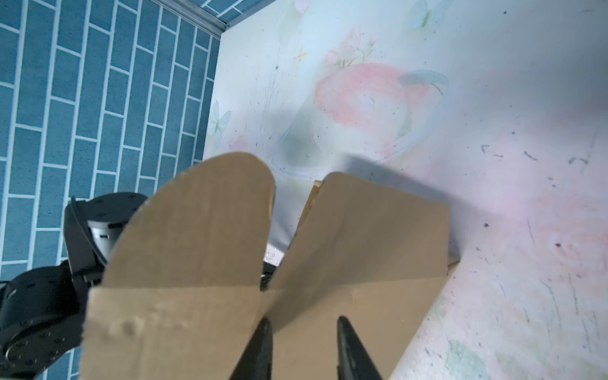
Query: I'd like to know which is nearer the camera: the spot at 59,48 or the spot at 550,8.
Result: The spot at 550,8
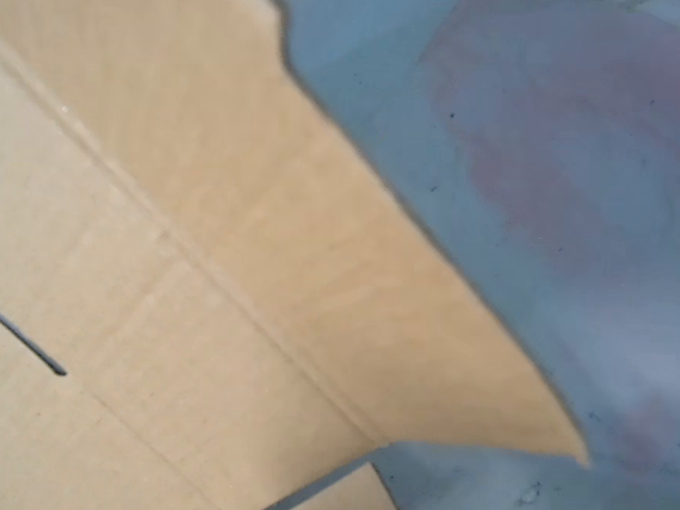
Query: I'd like to know which is nearer the camera: the spot at 81,434 or the spot at 531,237.
Result: The spot at 81,434
